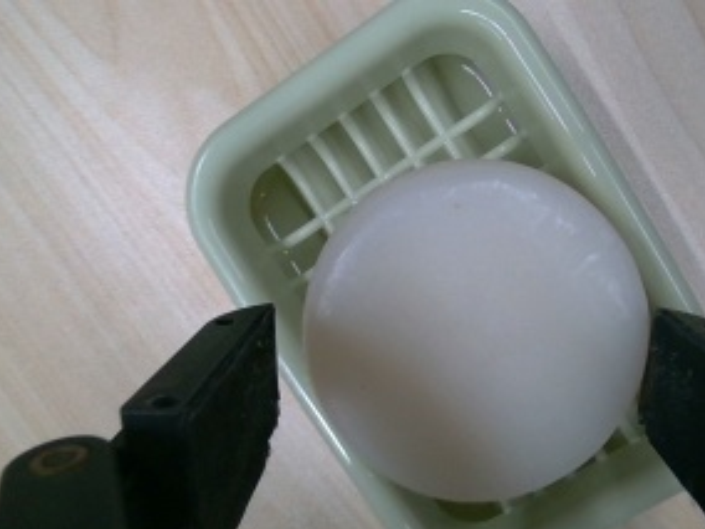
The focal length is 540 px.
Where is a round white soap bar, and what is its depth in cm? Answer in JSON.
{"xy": [477, 306], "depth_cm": 9.6}
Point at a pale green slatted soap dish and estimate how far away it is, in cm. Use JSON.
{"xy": [438, 88], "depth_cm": 12.8}
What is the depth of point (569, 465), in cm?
10.0
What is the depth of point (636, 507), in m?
0.120
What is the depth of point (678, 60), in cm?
13.4
